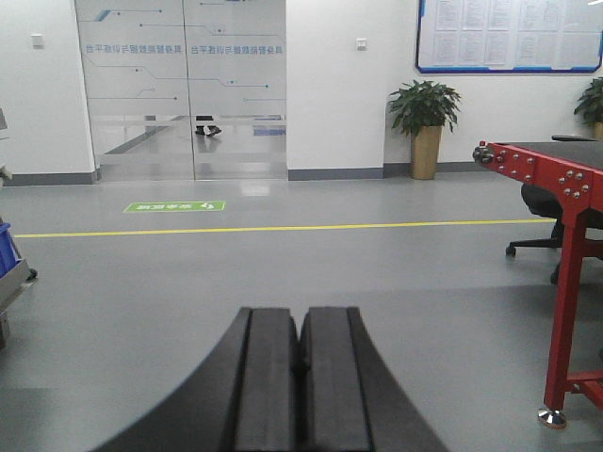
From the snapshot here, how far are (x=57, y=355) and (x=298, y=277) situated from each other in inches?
42.85

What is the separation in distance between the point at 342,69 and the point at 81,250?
2645 mm

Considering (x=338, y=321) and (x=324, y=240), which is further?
(x=324, y=240)

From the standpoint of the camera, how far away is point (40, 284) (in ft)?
7.423

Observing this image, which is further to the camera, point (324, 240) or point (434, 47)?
point (434, 47)

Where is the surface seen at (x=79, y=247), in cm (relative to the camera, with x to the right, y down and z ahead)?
(-123.1, 24.0, 275.2)

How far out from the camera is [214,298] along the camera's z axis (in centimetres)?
211.3

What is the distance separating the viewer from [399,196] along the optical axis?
147.89 inches

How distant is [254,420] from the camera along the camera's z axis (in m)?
0.083

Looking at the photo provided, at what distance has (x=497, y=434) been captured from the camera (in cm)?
133.7

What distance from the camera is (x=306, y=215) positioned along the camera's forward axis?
330.2cm

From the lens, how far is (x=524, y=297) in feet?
6.980

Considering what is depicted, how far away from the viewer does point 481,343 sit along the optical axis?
1770 millimetres

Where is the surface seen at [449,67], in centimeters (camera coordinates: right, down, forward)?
(148.8, -129.5, 436.1)

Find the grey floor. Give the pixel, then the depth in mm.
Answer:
(284,273), 2369 mm

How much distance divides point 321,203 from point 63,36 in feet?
8.372

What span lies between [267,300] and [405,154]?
2867 mm

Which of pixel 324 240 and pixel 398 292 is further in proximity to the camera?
pixel 324 240
